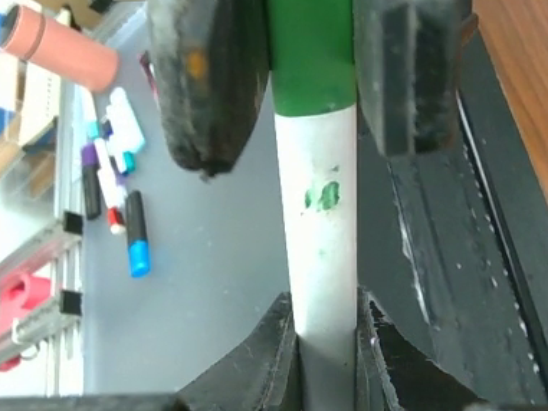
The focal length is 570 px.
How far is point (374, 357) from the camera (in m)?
0.094
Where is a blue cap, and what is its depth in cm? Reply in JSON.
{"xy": [140, 259], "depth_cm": 59.1}
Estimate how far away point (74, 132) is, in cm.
80.2
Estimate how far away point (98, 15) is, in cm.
101.1
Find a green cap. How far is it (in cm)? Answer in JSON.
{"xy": [308, 5], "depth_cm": 7.1}
